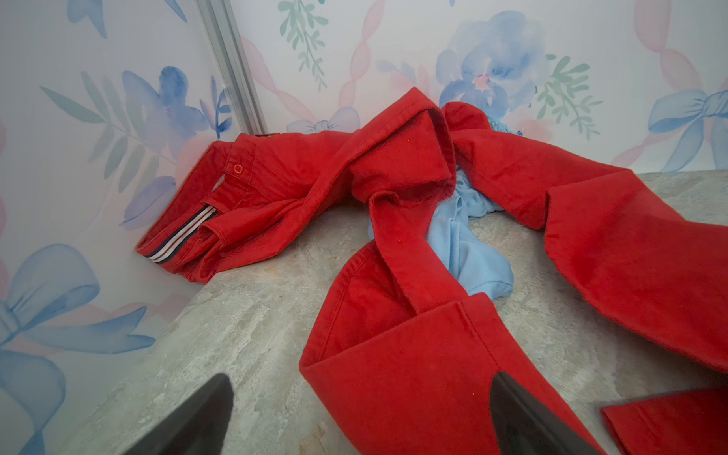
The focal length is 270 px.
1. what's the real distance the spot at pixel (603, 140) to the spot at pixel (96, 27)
Approximately 0.662 meters
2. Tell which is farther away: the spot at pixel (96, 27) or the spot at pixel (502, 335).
The spot at pixel (96, 27)
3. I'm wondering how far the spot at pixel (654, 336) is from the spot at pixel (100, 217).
Approximately 0.465 meters
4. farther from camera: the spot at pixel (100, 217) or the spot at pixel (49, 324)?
The spot at pixel (100, 217)
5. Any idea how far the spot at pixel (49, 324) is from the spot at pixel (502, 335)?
Approximately 0.370 meters
